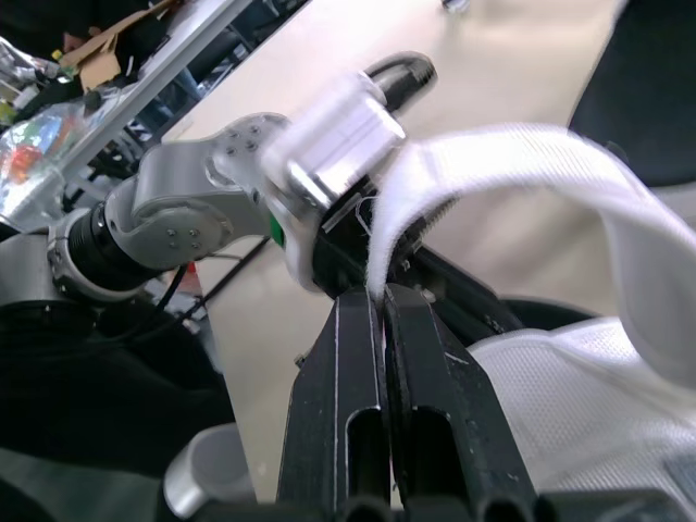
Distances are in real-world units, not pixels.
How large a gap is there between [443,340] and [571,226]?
6.69 inches

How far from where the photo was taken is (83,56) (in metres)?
1.11

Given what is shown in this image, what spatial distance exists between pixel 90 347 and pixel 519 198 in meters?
0.30

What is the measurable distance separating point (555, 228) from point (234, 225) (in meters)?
0.17

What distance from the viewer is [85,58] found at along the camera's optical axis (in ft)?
3.68

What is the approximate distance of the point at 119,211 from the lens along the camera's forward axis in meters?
0.24

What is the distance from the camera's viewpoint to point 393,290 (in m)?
0.09

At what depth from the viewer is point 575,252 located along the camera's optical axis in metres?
0.20

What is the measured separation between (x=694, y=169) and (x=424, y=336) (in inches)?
6.28

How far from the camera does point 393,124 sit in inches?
5.30

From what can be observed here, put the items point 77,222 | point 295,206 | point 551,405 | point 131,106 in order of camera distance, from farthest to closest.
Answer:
point 131,106, point 77,222, point 295,206, point 551,405

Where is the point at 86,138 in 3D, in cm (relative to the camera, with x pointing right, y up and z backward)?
(-69.0, 33.2, -108.1)

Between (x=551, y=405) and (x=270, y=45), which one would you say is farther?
(x=270, y=45)

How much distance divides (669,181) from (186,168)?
0.22m

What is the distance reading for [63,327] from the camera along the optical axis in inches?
10.96

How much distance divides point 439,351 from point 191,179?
0.19 m

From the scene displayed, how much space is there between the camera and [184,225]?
0.749ft

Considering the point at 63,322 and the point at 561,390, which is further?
the point at 63,322

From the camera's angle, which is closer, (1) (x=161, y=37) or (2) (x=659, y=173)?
(2) (x=659, y=173)

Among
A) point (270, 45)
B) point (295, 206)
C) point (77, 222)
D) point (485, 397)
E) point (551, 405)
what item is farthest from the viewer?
point (270, 45)

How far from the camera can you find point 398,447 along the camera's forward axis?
0.06m

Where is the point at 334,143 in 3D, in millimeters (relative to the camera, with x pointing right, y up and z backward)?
(-5, 39, -135)

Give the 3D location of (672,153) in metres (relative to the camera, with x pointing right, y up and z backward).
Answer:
(0.133, 0.046, -0.171)
